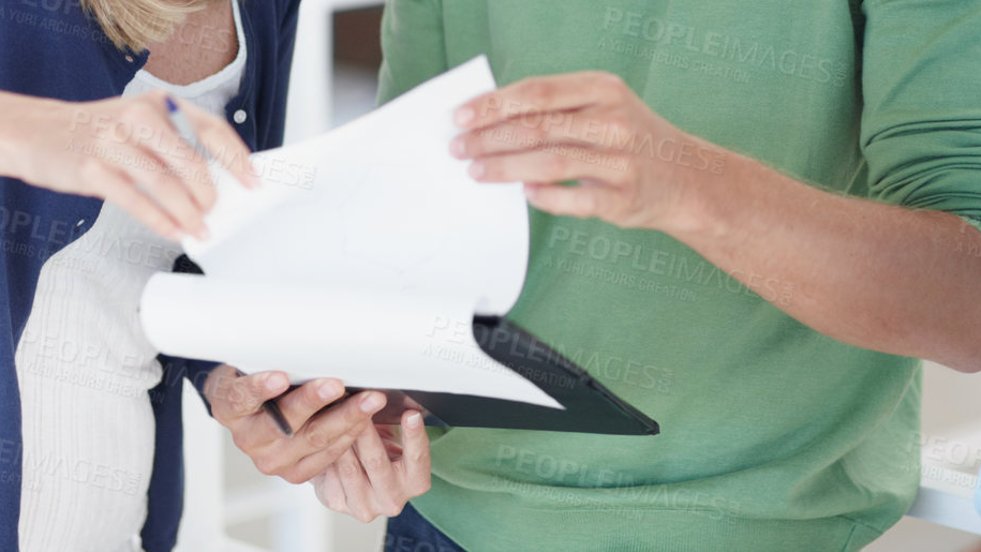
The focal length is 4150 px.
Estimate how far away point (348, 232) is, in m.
2.124
